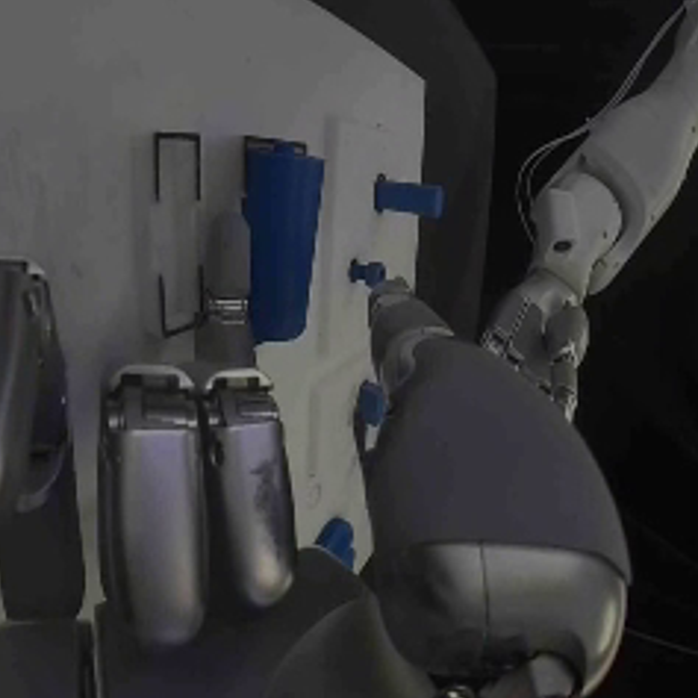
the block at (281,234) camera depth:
0.143m
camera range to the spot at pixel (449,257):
0.449m
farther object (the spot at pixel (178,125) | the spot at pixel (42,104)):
The spot at pixel (178,125)
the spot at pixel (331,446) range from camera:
0.268m
